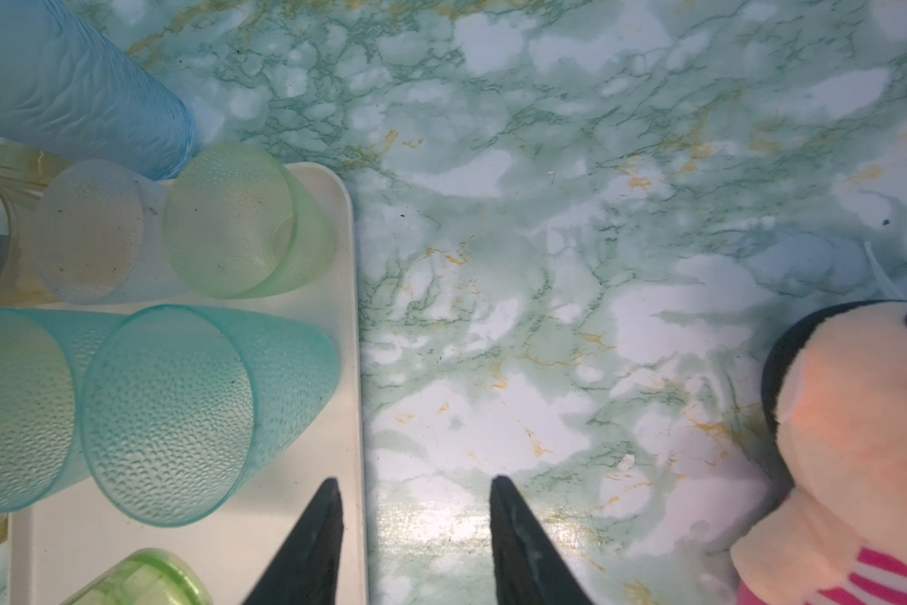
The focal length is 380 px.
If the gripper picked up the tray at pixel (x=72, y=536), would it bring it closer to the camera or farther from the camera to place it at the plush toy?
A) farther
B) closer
B) closer
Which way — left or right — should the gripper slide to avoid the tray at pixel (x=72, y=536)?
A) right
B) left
A) right
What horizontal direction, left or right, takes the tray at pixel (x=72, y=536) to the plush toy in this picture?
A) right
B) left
A) right
